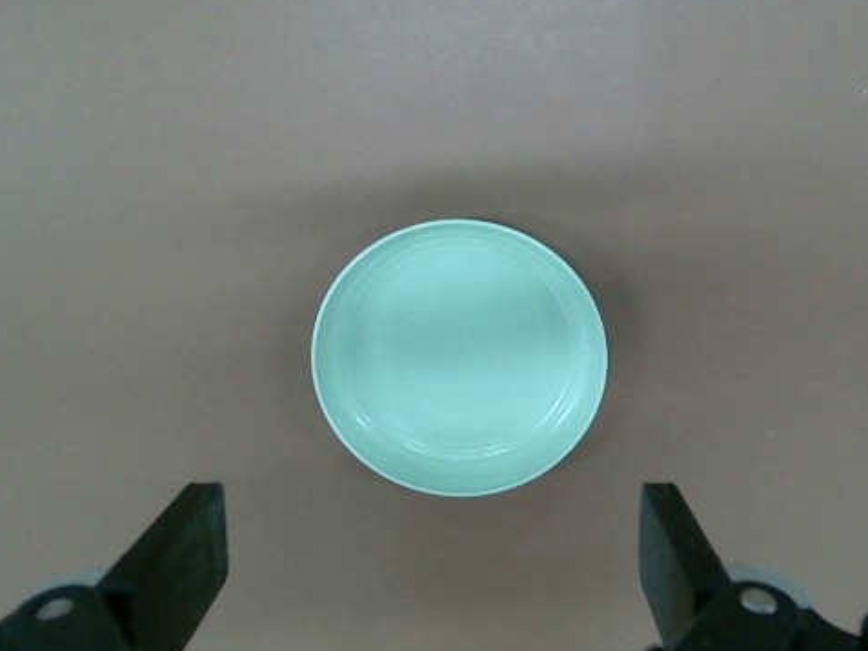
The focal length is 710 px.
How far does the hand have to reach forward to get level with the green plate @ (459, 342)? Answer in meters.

0.320 m

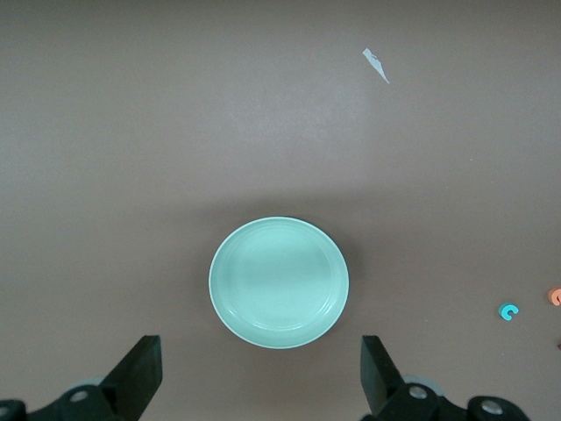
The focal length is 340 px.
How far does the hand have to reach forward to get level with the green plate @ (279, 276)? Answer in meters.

0.328 m

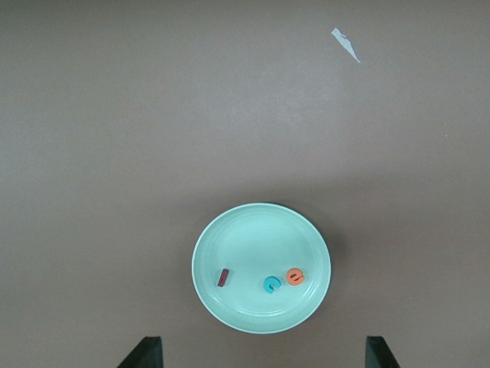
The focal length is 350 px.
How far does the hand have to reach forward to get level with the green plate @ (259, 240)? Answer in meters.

0.335 m

